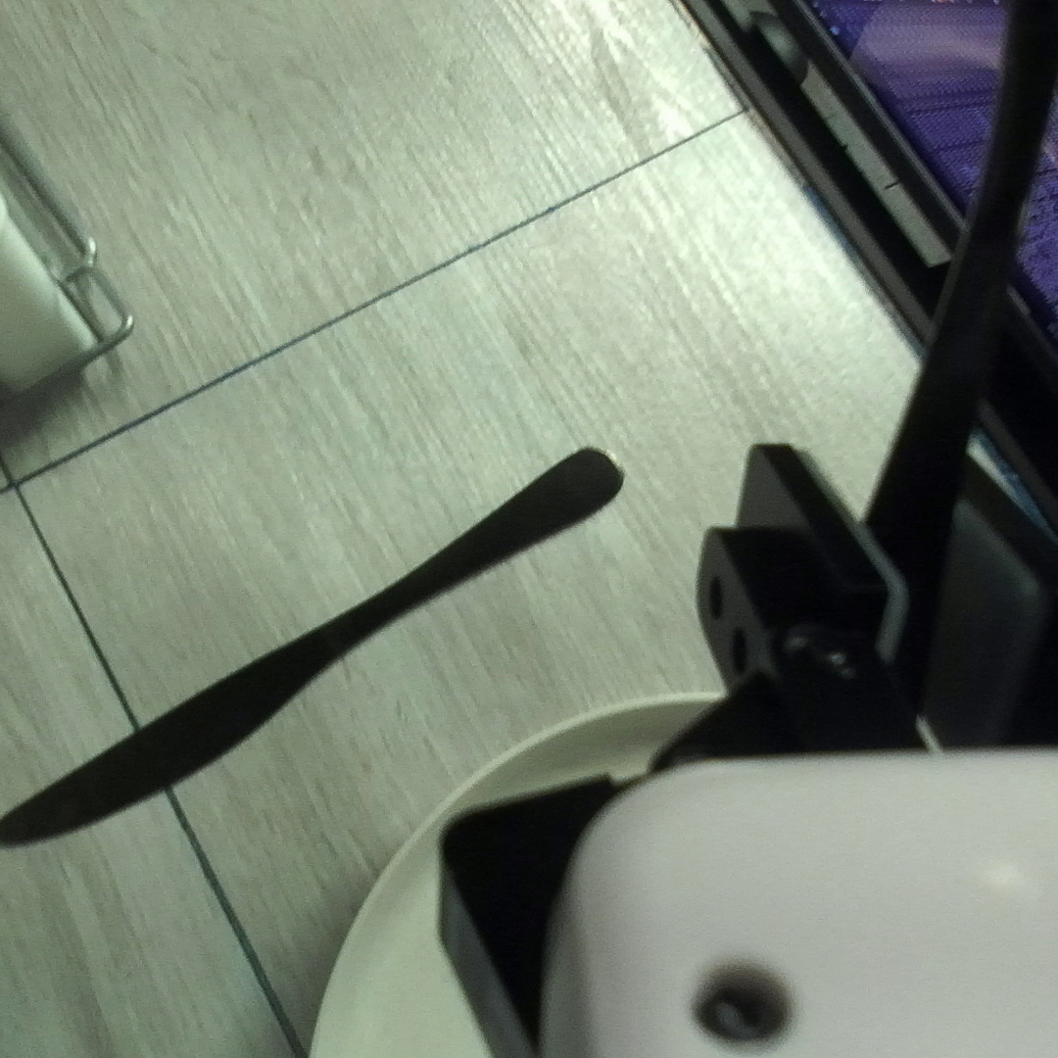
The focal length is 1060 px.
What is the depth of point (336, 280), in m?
0.387
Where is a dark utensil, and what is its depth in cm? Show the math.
Pixel: (223, 714)
Opposite edges: (18, 845), (617, 465)
Span in pixels = √((617 − 18)² + (845 − 465)²) = 709 px
Actual span ≈ 23.7 cm
Depth = focal length × actual span / span in pixels = 1060 × 23.7 / 709 = 35.4 cm
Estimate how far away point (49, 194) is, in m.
0.387
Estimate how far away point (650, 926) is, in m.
0.071
